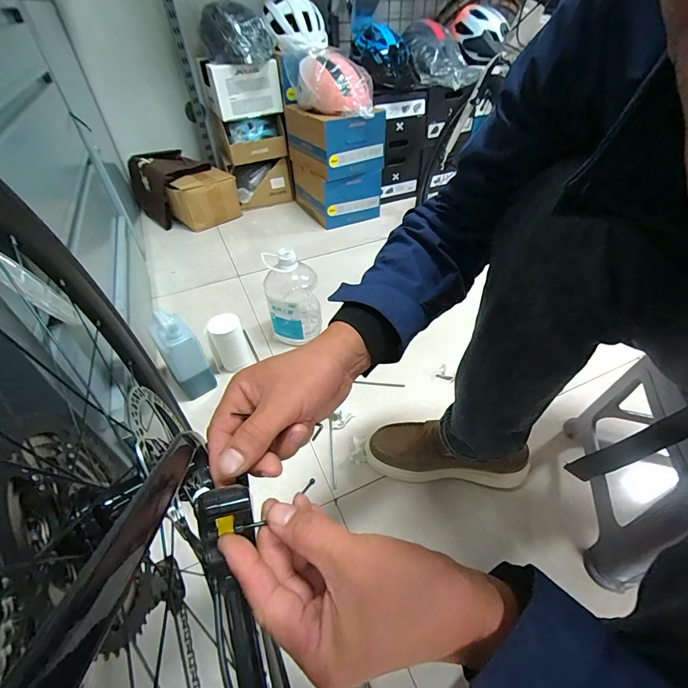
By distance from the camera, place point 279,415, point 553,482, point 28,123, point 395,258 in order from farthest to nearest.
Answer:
point 28,123, point 553,482, point 395,258, point 279,415

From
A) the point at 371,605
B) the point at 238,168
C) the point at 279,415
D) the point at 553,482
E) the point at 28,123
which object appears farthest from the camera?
the point at 238,168

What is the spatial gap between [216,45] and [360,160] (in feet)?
1.771

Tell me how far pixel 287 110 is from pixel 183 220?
1.742 ft

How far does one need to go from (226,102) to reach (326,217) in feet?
1.616

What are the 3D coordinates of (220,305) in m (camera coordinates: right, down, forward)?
(-0.356, -0.111, 1.030)

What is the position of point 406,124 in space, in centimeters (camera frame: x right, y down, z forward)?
(22.0, -77.8, 127.2)

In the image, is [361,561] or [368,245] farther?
[368,245]

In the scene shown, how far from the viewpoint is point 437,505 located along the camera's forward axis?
61.4cm

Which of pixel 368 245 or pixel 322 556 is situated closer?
pixel 322 556

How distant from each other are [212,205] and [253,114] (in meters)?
0.349

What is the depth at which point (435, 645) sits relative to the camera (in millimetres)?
196

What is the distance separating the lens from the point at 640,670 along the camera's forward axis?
18.0cm

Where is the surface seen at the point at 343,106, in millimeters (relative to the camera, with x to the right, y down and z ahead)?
(-1, -732, 1108)

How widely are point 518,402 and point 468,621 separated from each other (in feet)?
0.944

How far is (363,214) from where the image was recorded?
1.361 meters

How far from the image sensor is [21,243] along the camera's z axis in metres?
0.357

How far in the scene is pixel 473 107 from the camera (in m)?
1.003

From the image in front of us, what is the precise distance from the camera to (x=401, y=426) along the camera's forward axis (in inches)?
26.19

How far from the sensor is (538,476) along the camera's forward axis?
2.133 ft

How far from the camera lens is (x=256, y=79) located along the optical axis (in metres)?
1.190

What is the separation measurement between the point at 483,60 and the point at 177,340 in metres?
1.443

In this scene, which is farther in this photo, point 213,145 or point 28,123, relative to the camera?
point 213,145
